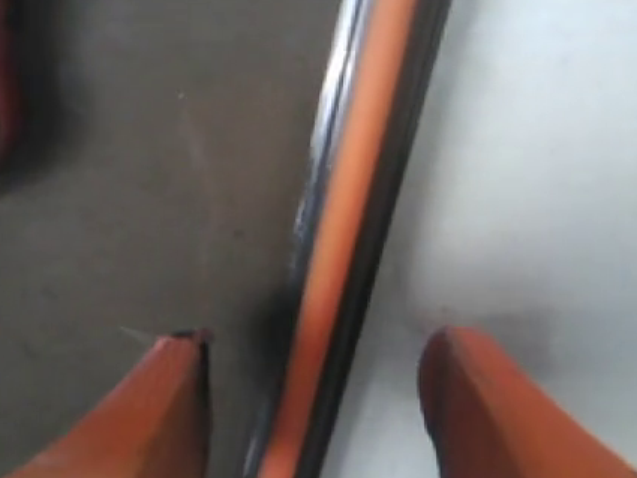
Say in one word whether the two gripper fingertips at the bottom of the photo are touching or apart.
Apart
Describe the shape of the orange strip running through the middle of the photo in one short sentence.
It is long, narrow and straight.
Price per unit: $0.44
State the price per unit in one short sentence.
The price per unit is $0.44.
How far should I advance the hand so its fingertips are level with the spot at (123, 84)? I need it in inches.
0.7 in.
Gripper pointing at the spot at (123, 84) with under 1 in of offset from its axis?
No.
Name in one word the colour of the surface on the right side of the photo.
Grey
